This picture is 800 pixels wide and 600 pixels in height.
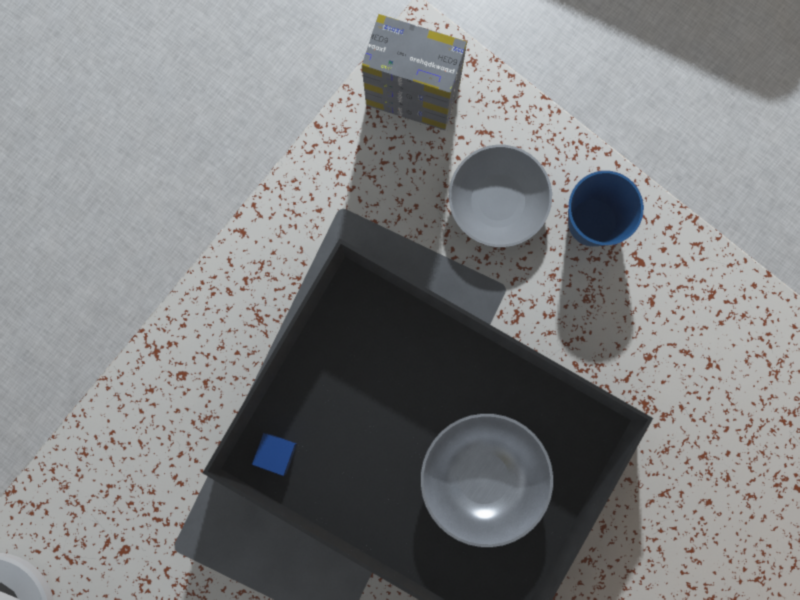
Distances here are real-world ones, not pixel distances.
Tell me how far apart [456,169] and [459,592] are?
1.625 feet

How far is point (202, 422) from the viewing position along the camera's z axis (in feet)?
5.487

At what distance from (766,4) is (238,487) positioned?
133.4 cm

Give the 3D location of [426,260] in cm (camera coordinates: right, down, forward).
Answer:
(3.2, -4.7, 169.0)

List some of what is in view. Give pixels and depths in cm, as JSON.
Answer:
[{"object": "box", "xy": [412, 71], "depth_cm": 151.9}, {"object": "bowl", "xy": [486, 480], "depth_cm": 165.8}]

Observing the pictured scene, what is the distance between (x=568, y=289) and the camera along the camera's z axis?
1686 millimetres

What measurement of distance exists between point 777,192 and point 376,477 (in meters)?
1.022

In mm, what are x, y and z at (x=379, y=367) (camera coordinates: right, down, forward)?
(-24, 80, 1675)

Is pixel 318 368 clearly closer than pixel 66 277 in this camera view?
Yes

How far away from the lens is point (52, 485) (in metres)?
1.666

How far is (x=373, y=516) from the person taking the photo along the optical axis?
5.442 ft

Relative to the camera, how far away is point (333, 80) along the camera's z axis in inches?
93.05

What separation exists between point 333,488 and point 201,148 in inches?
34.49

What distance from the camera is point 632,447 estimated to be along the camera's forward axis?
155.0 centimetres

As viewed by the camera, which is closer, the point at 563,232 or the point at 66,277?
the point at 563,232

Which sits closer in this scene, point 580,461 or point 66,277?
point 580,461

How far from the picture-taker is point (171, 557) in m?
1.658

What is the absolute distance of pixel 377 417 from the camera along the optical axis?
1669 mm
